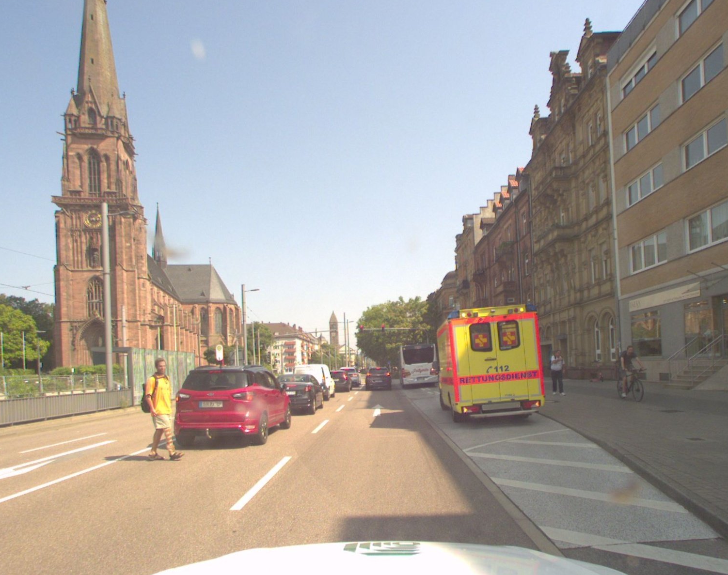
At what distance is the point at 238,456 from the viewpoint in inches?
309

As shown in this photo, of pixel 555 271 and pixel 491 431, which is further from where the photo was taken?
pixel 555 271

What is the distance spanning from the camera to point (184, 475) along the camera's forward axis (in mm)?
6519

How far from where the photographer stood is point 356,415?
14.9m

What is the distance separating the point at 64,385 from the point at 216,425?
69631 mm

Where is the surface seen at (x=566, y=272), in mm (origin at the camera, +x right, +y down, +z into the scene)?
(13527, -868, 31467)

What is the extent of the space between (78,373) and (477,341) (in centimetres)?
7628

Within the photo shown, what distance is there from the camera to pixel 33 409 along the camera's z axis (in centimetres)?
1497

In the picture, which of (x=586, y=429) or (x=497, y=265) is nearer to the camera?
(x=586, y=429)

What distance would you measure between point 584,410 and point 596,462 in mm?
6815

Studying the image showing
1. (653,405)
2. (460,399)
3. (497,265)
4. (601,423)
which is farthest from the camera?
(497,265)

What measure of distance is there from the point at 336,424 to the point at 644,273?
1854cm

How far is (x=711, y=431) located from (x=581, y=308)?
23371mm

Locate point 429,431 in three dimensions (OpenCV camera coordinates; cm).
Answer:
(149, 324, 1027)

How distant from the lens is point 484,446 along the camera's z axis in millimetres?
8011

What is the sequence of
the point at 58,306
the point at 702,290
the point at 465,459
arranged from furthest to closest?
the point at 58,306
the point at 702,290
the point at 465,459

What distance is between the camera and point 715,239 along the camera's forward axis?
18623 millimetres

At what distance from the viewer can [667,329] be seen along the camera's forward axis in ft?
69.0

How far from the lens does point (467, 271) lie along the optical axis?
6765 cm

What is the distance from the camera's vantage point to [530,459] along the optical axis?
21.8ft

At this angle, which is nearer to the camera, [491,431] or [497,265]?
[491,431]

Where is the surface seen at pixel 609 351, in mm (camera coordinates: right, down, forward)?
(14358, 3693, 26790)

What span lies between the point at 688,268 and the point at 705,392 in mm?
6334
